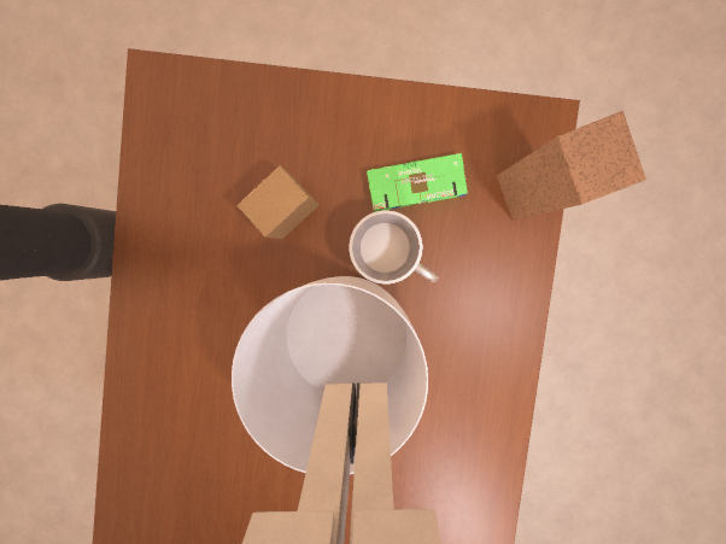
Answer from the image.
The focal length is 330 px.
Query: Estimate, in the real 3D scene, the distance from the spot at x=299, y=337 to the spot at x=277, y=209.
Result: 16 centimetres
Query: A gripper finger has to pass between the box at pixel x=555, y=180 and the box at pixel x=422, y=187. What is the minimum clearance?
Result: 4 centimetres
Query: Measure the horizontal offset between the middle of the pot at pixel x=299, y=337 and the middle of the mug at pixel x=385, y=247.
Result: 12 centimetres
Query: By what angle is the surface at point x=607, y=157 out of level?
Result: 0°
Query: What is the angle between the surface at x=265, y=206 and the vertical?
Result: 90°
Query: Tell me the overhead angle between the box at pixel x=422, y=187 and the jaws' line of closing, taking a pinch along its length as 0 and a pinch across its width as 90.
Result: 9°
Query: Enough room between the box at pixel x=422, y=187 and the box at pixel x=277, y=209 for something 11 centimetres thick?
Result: No
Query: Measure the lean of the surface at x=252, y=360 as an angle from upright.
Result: 1°
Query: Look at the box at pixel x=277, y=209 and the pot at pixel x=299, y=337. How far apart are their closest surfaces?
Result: 6 centimetres
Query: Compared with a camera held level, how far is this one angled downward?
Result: 85°
